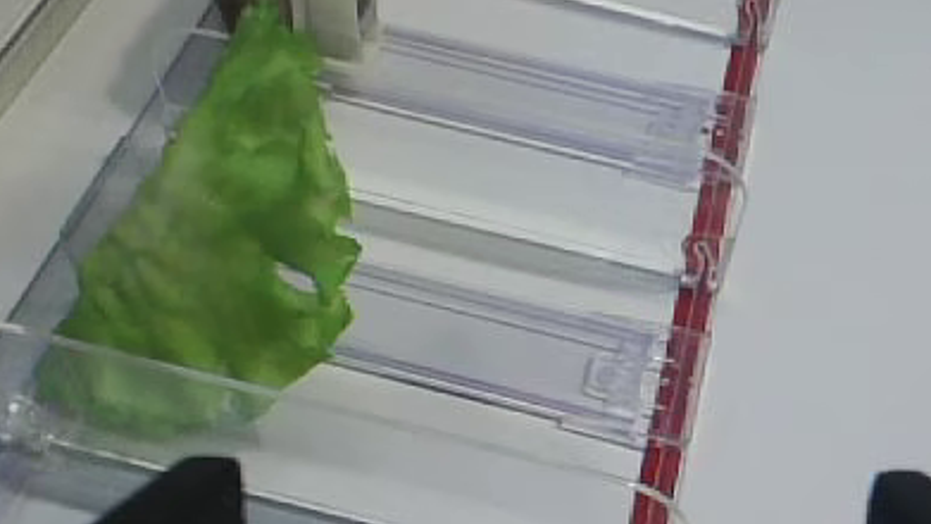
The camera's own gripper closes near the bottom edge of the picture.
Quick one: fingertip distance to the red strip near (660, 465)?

0.20 m.

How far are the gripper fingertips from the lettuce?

0.18 m.

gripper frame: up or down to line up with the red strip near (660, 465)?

Down.

